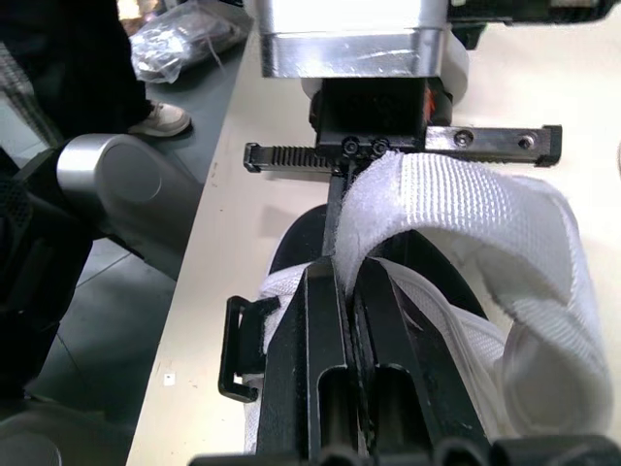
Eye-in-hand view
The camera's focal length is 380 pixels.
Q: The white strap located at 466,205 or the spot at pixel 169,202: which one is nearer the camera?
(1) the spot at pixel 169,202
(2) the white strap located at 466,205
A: 2
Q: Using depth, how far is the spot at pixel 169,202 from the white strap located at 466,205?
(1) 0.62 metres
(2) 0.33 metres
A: 2
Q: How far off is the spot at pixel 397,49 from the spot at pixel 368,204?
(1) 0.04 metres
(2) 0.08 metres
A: 1
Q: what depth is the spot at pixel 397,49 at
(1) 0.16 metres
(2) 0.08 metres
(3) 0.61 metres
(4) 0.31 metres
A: 2
